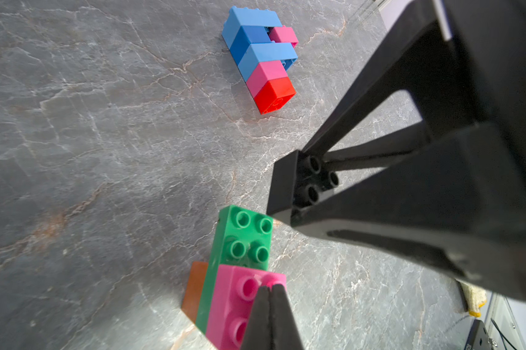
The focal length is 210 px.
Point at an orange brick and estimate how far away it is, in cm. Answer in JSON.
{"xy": [190, 307], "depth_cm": 13.2}
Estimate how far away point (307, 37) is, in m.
0.330
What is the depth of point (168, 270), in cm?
14.9
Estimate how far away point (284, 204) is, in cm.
9.5
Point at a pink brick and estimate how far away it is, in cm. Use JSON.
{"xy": [267, 71], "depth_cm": 21.1}
